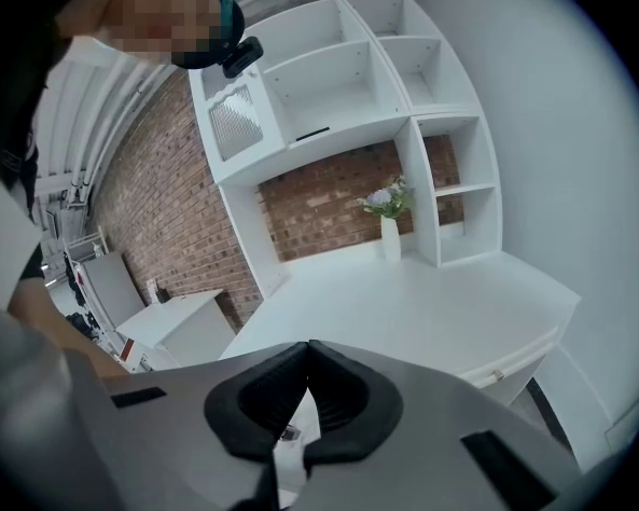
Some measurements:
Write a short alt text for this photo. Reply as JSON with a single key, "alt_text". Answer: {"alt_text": "Wide-angle view from a gripper of a white desk with shelves and a vase of flowers against a brick wall"}
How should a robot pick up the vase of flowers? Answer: Grip the body of the vase gently below the flowers and keep it upright as you lift.
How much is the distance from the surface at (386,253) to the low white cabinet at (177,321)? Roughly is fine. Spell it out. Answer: One hundred sixteen centimetres.
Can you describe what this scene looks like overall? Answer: A gripper with dark, padded jaws is in front of a white desk unit with open shelves above it, set against a brick wall. A white vase of flowers stands on the desk. A person is partly visible at the left edge, with more white furniture in the background.
